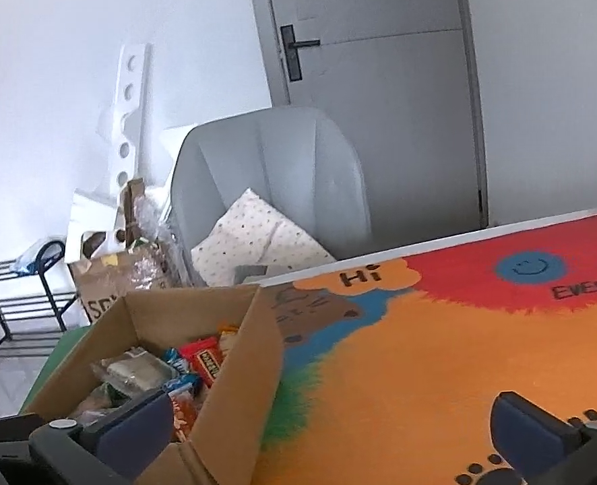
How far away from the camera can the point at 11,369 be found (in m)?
2.04

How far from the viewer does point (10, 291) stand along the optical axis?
2.17 metres

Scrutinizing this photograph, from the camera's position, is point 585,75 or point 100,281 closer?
point 585,75

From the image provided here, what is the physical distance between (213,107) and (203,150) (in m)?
0.82

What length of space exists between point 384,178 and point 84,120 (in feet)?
4.30

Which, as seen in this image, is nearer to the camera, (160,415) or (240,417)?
(160,415)

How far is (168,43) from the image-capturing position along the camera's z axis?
1887mm

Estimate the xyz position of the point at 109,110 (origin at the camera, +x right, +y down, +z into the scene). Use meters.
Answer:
(-0.790, -0.554, 1.955)

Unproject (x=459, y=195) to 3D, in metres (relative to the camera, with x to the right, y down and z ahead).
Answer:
(0.725, -0.218, 2.202)

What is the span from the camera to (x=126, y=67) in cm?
187.3

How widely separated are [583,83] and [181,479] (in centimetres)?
142.4

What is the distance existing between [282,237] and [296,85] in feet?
3.29

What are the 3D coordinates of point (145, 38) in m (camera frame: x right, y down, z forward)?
(-0.628, -0.834, 1.869)

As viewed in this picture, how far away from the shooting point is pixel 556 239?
0.65m

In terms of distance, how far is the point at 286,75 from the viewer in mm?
1972

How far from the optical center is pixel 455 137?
210.4 centimetres

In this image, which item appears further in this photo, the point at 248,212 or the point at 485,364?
the point at 248,212

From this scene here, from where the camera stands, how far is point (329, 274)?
683 millimetres

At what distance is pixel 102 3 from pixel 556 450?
85.91 inches

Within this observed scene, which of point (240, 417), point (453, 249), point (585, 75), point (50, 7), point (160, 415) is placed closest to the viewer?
point (160, 415)

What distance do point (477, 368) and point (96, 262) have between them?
1.70m

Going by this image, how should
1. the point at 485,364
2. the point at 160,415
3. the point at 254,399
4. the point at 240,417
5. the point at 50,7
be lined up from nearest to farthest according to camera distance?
1. the point at 160,415
2. the point at 240,417
3. the point at 254,399
4. the point at 485,364
5. the point at 50,7

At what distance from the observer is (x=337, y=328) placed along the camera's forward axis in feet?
1.82
